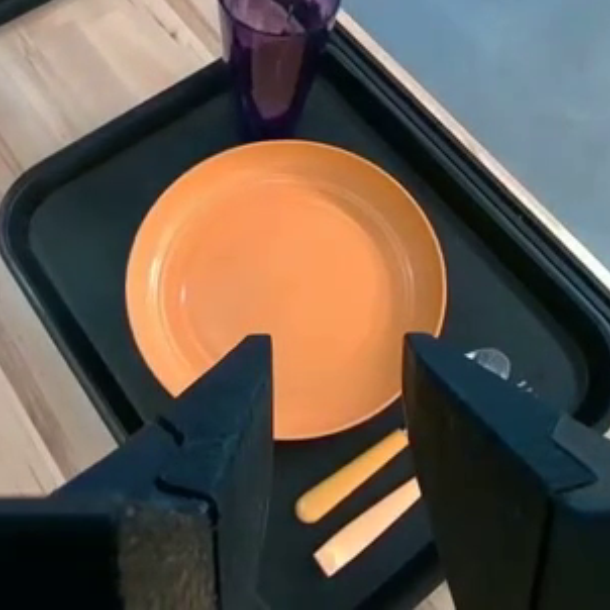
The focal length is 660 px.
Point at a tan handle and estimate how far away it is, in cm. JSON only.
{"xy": [326, 495], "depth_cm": 47.1}
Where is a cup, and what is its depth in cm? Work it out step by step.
Location: (281, 1)
Edge pixels: (225, 57), (323, 45)
Span in pixels = √((323 - 225)² + (57 - 45)²) = 99 px
True span ≈ 7.9 cm
Depth = focal length × true span / span in pixels = 660 × 7.9 / 99 = 52.7 cm
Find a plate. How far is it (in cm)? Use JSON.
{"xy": [285, 249], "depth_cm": 55.4}
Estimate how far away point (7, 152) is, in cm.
60.3
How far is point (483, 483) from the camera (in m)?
0.074
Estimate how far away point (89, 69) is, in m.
0.642
